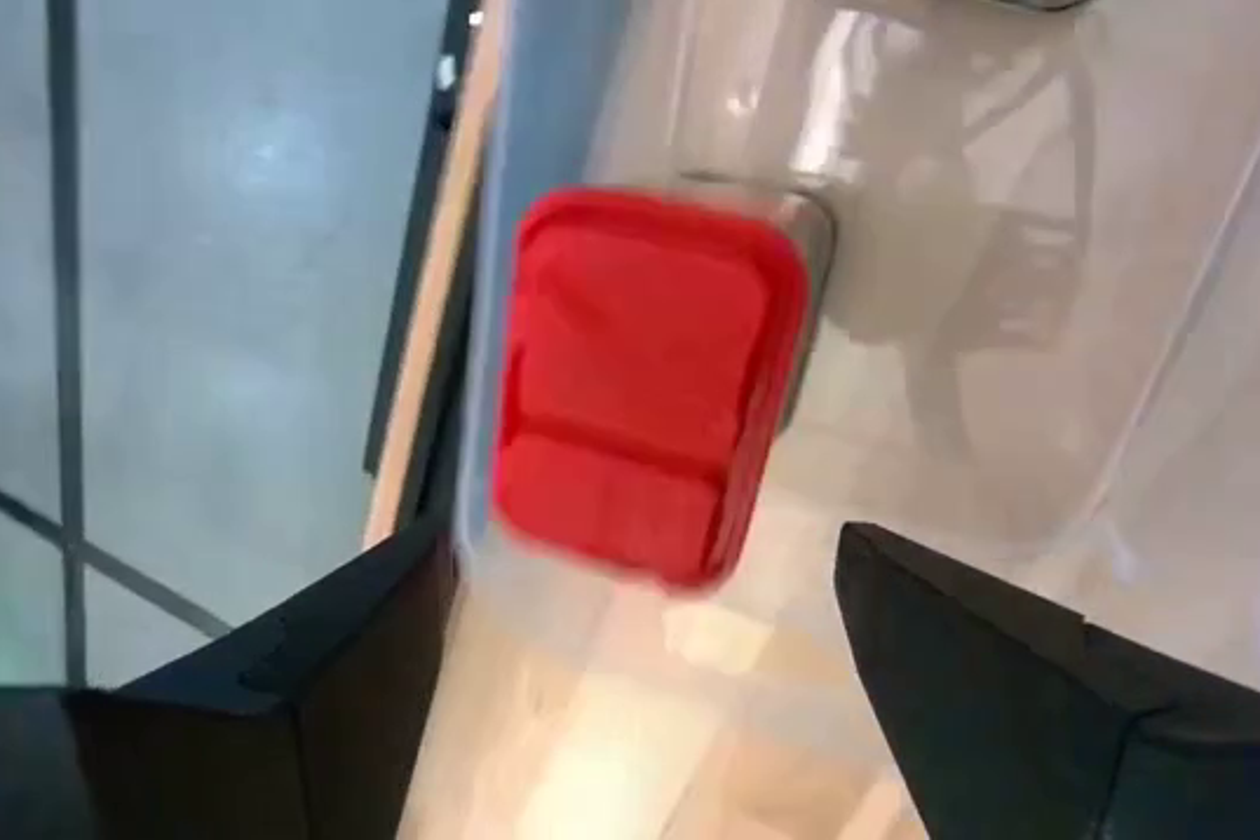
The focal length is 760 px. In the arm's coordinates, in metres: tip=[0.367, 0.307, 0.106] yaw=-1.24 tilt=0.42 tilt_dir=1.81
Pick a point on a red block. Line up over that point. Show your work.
Red block: pixel (648, 383)
Spot straight below the gripper: (656, 517)
Gap right in the picture: about -0.002 m
Gap up in the picture: about 0.023 m
Picture right, in the arm's axes = (cos(yaw), sin(yaw)) = (cos(-1.24), sin(-1.24)) = (0.325, -0.946)
Picture up, in the arm's axes = (-sin(yaw), cos(yaw)) = (0.946, 0.325)
Move = gap right * picture right + gap up * picture up = -0.002 * (0.325, -0.946) + 0.023 * (0.946, 0.325) = (0.021, 0.009) m
Target = tip + move = (0.367, 0.307) + (0.021, 0.009) = (0.388, 0.316) m
Distance to move = sqrt(0.021^2 + 0.009^2) = 0.023 m
Already lined up (within 0.02 m)? 0.023 >= 0.02, so no
